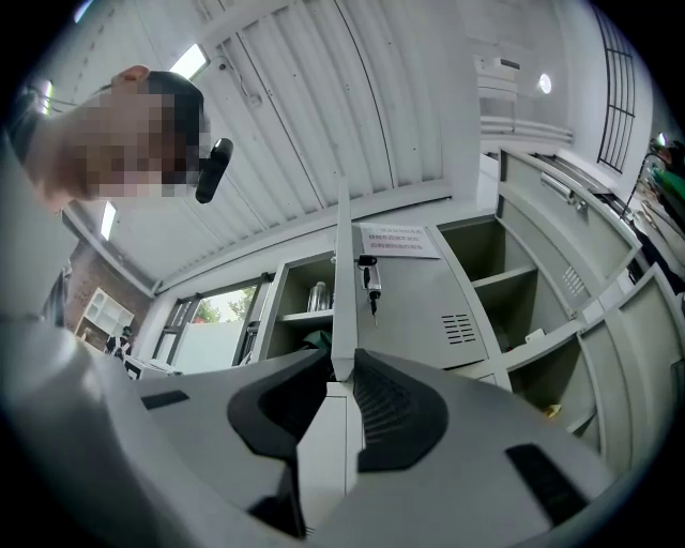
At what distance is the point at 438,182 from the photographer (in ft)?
4.235

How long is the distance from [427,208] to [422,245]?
3.663 ft

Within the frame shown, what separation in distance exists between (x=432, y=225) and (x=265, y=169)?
148.4 cm

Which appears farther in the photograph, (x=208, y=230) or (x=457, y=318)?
(x=208, y=230)

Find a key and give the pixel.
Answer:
(368,280)

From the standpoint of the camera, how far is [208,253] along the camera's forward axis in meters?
2.029

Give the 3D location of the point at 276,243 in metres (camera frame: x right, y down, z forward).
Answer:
(-0.712, -0.304, 1.682)

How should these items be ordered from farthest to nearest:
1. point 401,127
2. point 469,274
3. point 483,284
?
1. point 401,127
2. point 469,274
3. point 483,284

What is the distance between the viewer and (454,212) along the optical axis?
1149mm

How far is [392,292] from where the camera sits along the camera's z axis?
334mm

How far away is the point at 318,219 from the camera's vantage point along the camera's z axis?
149.0 cm

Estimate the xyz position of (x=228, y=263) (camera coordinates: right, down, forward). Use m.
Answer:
(-1.494, -0.098, 1.879)

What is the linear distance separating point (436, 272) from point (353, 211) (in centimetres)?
118.7

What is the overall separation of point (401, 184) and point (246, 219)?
170.9cm

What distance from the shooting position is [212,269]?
78.06 inches

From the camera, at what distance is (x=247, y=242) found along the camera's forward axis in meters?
1.774

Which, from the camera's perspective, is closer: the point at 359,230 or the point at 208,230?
the point at 359,230

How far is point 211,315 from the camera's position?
1946 mm
